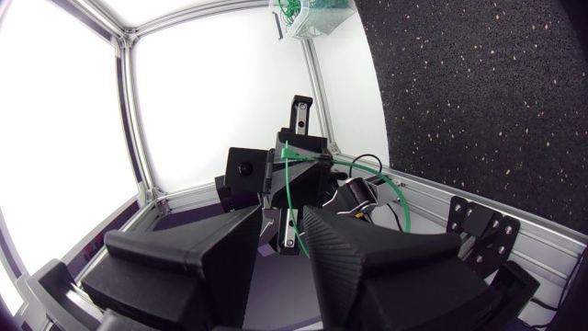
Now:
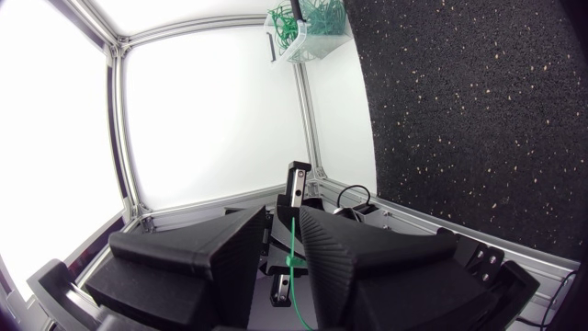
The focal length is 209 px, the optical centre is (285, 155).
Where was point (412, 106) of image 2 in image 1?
[419, 72]
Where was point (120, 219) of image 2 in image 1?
[135, 202]
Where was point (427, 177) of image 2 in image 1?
[439, 144]
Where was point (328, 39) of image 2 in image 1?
[332, 14]
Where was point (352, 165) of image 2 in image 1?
[364, 139]
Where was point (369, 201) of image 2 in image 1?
[382, 172]
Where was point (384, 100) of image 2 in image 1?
[391, 69]
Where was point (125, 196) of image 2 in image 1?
[140, 180]
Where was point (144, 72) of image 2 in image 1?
[153, 59]
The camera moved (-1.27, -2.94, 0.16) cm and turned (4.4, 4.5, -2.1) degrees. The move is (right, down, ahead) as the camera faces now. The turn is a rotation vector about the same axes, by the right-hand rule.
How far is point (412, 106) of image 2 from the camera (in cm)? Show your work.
Same point in image 1: (419, 72)
Lens distortion: too large to triangulate
Depth ≈ 35.6 cm
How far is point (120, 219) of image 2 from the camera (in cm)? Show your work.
Same point in image 1: (135, 202)
Lens distortion: too large to triangulate
Depth ≈ 55.2 cm
